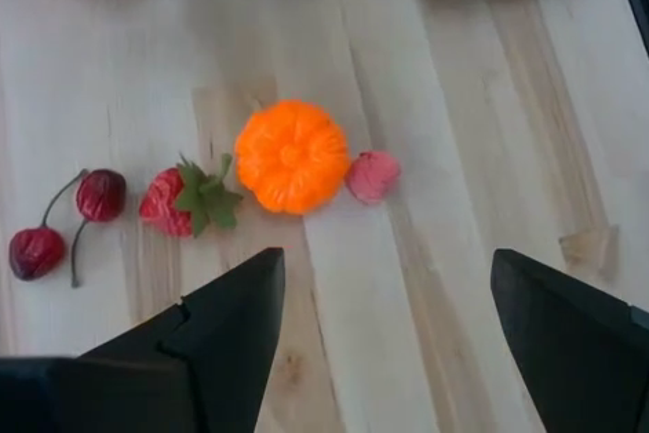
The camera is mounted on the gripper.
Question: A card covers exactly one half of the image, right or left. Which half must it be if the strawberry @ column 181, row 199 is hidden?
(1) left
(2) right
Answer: 1

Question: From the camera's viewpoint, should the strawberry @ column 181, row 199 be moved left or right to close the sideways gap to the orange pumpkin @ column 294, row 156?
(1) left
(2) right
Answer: 2

